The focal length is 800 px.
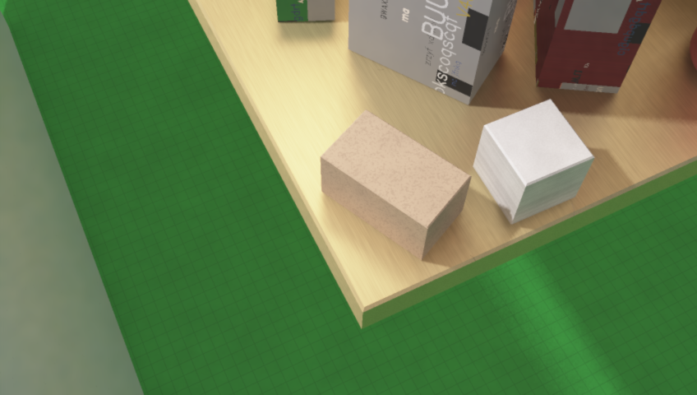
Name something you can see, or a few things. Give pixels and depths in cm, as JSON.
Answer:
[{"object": "cube", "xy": [532, 160], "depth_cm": 46.5}]

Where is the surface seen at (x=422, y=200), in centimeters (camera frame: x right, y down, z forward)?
(4.2, 0.2, 45.7)

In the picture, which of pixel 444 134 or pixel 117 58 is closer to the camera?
pixel 444 134

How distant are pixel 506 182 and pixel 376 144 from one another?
8.1 cm

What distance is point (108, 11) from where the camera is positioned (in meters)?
1.672

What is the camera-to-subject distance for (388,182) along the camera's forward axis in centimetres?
46.3

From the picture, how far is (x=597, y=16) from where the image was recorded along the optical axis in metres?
0.489

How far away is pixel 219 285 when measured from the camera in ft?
4.458

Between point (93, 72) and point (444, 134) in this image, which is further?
point (93, 72)

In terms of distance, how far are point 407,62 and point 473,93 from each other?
1.95 inches

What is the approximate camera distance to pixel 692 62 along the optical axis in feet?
1.854

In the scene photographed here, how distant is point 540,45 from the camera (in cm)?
54.8

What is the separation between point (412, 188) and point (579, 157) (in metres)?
0.099

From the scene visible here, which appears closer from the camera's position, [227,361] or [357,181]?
[357,181]

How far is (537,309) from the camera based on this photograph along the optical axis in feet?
4.404

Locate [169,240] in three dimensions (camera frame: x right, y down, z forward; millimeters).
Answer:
(-311, 75, 1401)

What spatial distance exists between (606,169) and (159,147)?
3.649 ft

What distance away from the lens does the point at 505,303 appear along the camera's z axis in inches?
53.06
